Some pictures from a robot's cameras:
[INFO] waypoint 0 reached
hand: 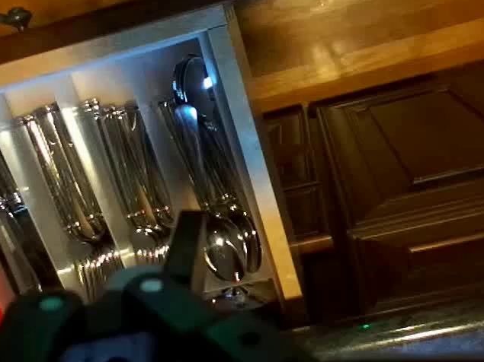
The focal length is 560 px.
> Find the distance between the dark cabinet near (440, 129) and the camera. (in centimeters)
Maybe 84.5 centimeters.
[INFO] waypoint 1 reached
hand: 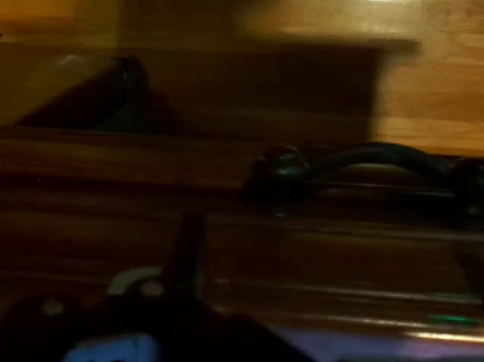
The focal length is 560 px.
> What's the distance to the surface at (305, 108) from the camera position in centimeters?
Approximately 100.3 centimeters.
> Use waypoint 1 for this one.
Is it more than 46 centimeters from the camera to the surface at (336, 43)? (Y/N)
Y
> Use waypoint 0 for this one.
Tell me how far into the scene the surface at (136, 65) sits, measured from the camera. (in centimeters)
I'd say 49.5 centimeters.
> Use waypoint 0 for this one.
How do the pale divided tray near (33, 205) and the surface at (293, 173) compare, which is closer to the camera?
The closer one is the pale divided tray near (33, 205).
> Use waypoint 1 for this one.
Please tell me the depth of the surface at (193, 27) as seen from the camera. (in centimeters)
Maybe 97.6 centimeters.
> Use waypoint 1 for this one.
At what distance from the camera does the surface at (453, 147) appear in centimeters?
Depth: 100.0 centimeters.
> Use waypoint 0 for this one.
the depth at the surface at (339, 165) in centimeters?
Somewhere near 82.3 centimeters.
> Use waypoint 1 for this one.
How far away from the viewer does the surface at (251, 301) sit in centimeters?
I'd estimate 15.9 centimeters.
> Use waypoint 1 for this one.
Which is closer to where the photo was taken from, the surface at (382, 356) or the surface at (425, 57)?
The surface at (382, 356) is nearer the lens.
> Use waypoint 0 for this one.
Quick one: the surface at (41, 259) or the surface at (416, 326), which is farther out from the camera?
The surface at (41, 259) is the more distant one.
